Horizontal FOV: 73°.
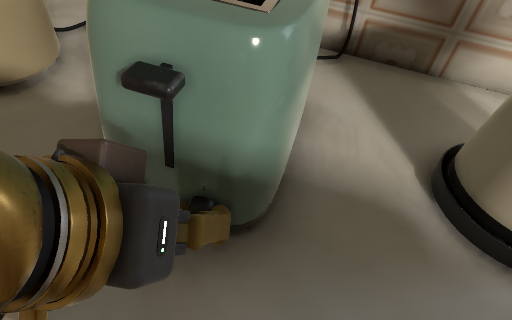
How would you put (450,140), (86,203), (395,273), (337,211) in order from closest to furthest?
(86,203), (395,273), (337,211), (450,140)

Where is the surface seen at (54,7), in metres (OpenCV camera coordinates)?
(-0.358, -0.271, 0.615)

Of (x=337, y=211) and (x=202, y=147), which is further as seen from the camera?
(x=337, y=211)

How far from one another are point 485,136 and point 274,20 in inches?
10.34

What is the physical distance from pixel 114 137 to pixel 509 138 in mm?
347

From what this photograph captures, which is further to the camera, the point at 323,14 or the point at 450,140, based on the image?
the point at 450,140

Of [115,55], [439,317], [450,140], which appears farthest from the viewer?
[450,140]

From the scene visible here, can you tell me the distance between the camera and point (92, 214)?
0.144 meters

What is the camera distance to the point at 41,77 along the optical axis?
1.507 feet

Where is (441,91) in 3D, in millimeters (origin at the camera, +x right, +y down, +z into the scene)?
(309, -114, 576)

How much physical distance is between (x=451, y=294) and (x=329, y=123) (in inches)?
9.67

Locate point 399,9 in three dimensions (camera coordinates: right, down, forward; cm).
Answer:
(23.4, -24.5, 56.3)

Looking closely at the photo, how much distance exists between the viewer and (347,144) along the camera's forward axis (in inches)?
17.35

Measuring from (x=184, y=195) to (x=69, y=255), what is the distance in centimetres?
16.2

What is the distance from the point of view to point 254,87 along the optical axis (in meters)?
0.218

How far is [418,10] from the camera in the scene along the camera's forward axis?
21.92 inches

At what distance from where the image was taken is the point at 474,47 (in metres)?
0.569

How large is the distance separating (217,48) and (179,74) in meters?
0.027

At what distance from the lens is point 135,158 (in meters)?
0.188

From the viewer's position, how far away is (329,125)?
46.5 centimetres

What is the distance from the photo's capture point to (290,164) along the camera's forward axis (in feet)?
1.313

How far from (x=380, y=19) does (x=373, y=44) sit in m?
0.044

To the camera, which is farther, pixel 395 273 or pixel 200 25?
pixel 395 273
